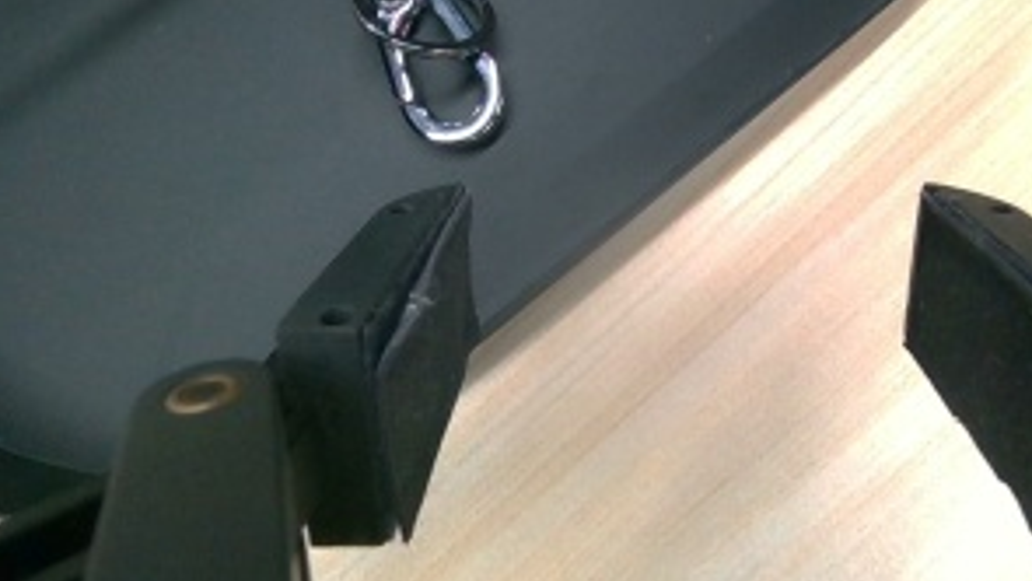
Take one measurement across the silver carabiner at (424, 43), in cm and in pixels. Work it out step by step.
True size ≈ 2.7 cm
Edge pixels: (385, 63), (492, 12)
Size in the image = √((492 − 385)² + (63 − 12)²) = 119 px
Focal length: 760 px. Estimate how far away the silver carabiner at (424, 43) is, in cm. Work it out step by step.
Distance from the camera = focal length × true size ÷ size in the image = 760 × 2.7 ÷ 119 = 17.2 cm
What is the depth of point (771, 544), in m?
0.17
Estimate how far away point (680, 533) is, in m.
0.16
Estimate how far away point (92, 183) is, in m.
0.16
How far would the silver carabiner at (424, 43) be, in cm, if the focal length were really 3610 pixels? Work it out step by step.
Distance from the camera = focal length × true size ÷ size in the image = 3610 × 2.7 ÷ 119 = 81.9 cm
